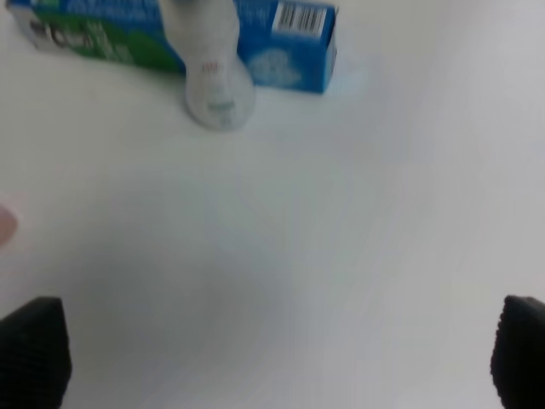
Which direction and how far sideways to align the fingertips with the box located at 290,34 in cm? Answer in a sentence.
Lining my fingers up with the box located at 290,34 takes a sideways move of 1.8 cm right.
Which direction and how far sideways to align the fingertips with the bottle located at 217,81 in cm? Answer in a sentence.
Lining my fingers up with the bottle located at 217,81 takes a sideways move of 3.3 cm left.
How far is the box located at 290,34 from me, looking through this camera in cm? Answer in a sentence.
The box located at 290,34 sits 37.3 cm from the camera.
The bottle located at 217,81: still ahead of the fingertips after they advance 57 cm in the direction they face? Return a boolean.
false
